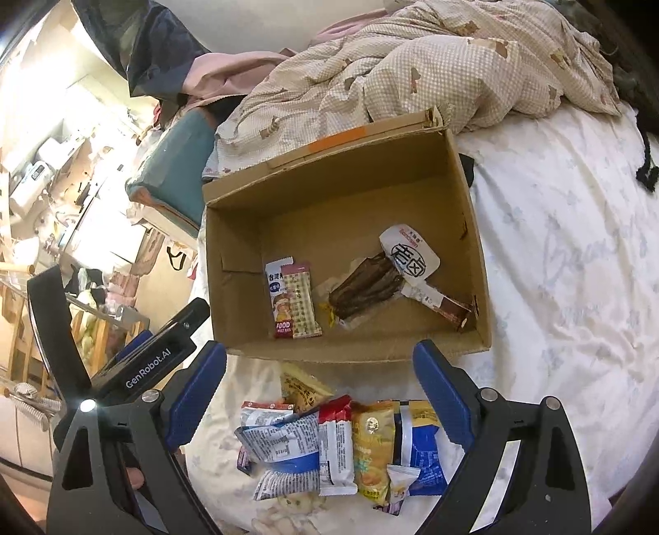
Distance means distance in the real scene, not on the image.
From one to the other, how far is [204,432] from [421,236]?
433mm

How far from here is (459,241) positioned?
0.248m

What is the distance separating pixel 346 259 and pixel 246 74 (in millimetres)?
953

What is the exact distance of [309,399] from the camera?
239 mm

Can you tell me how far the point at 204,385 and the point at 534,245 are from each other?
32.9 centimetres

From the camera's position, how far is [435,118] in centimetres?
21.2

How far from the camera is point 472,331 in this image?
206mm

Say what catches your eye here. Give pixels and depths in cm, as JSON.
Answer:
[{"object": "checked bar", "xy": [303, 307], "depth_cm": 32.0}, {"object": "cardboard box", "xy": [480, 264], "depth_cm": 16.0}, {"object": "dark vacuum-packed snack", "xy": [365, 290], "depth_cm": 28.8}, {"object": "checked quilt", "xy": [433, 70], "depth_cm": 27.0}, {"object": "red-and-white rice snack", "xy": [281, 303], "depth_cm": 33.5}, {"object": "white-labelled packet", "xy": [410, 255], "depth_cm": 27.0}]

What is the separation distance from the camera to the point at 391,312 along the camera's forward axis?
0.916ft

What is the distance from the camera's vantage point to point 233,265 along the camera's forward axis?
1.045 feet

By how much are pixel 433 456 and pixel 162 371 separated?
0.763ft

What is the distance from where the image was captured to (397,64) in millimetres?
306

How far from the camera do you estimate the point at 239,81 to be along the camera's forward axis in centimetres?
74.7

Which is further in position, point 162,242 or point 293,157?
point 162,242

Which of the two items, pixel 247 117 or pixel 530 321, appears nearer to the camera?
pixel 530 321

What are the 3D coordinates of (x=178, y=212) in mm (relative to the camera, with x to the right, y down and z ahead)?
(-363, -158, 571)

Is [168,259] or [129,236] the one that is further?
[129,236]

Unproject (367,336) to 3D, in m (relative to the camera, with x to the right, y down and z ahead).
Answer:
(0.055, 0.072, 0.281)
